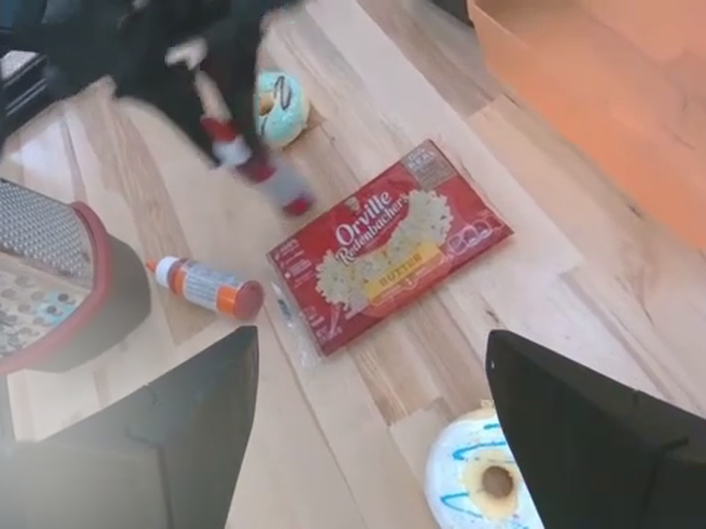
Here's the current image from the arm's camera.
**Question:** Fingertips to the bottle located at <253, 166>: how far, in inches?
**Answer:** 10.0 inches.

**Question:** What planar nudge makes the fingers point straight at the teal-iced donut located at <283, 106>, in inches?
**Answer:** 2.1 inches to the left; 1.6 inches up.

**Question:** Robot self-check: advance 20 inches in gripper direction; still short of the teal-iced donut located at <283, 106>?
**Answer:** No.

